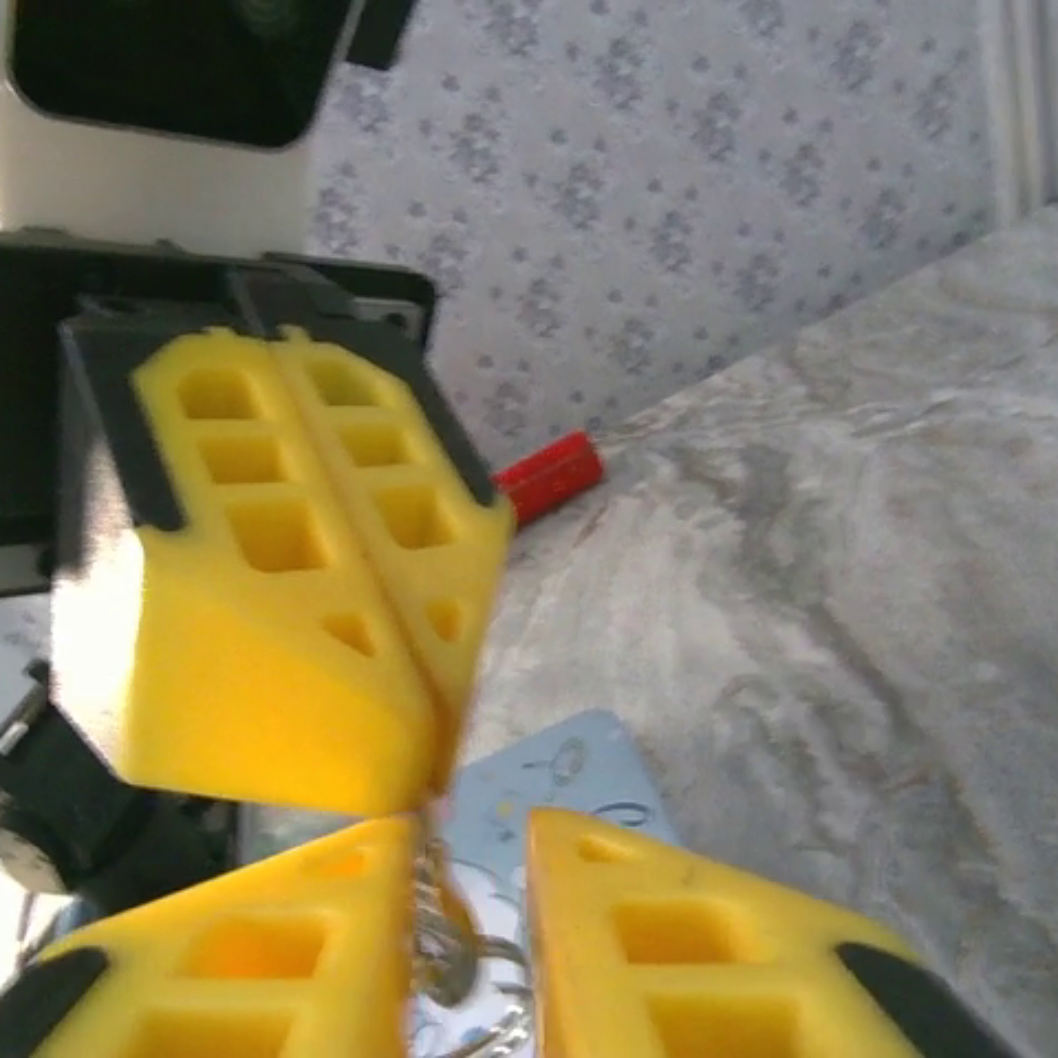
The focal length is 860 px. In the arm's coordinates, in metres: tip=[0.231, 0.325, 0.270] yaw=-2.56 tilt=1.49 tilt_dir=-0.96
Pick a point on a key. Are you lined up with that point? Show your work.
Key: at (439, 918)
Going straight down, the gripper lands at: (473, 855)
Gap right in the image: about -0.007 m
Gap up in the image: about -0.001 m
Image right, in the arm's axes = (cos(yaw), sin(yaw)) = (cos(-2.56), sin(-2.56)) = (-0.836, -0.549)
Image up, in the arm's axes = (-sin(yaw), cos(yaw)) = (0.549, -0.836)
Move = gap right * image right + gap up * image up = -0.007 * (-0.836, -0.549) + (-0.001) * (0.549, -0.836) = (0.005, 0.005) m
Goal = tip + move = (0.231, 0.325) + (0.005, 0.005) = (0.236, 0.330) m
Length of the move = sqrt(0.005^2 + 0.005^2) = 0.007 m
Lined up (within 0.02 m)? 0.007 < 0.02, so yes
